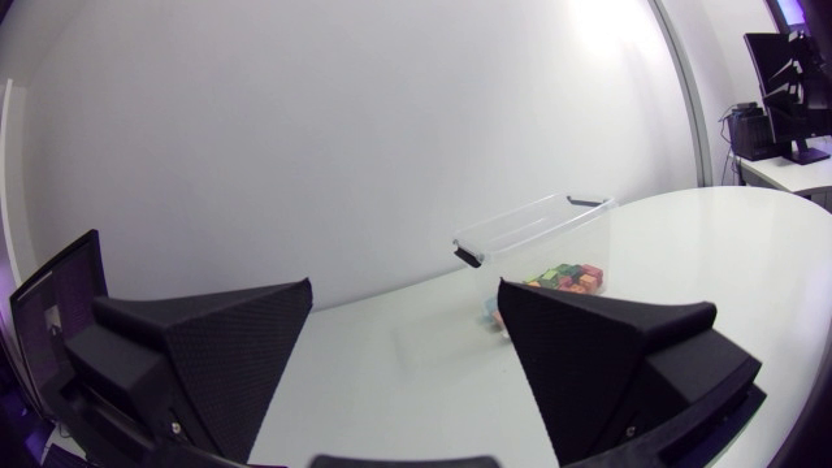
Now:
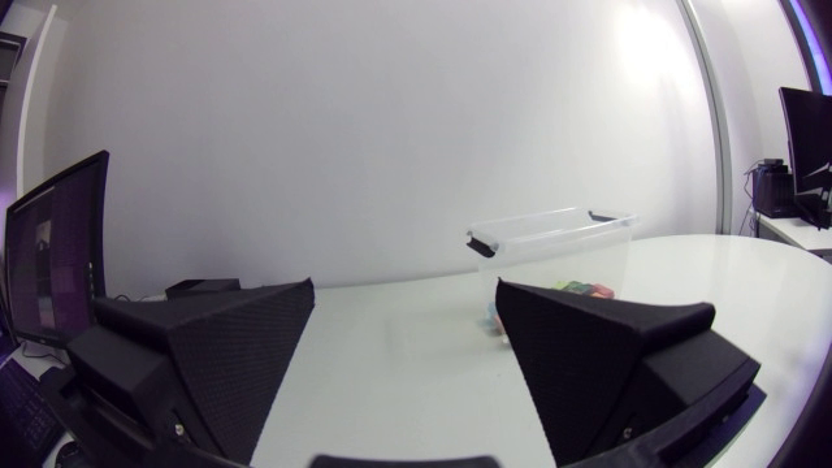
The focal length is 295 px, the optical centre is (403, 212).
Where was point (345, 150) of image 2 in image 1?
[322, 172]
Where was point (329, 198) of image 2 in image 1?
[316, 221]
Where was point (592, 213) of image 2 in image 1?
[570, 198]
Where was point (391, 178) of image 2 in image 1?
[372, 192]
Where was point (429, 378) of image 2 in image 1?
[441, 383]
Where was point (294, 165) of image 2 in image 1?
[276, 196]
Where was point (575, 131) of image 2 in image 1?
[544, 114]
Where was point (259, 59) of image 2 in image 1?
[222, 95]
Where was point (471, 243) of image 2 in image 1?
[458, 252]
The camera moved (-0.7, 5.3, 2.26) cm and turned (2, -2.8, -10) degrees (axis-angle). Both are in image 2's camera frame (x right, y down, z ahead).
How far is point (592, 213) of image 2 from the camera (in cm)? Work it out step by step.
Same point in image 1: (570, 198)
Lens distortion: too large to triangulate
Depth by eye: about 51.8 cm
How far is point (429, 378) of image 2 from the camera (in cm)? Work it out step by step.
Same point in image 1: (441, 383)
Lens distortion: too large to triangulate
Depth by eye: about 36.3 cm
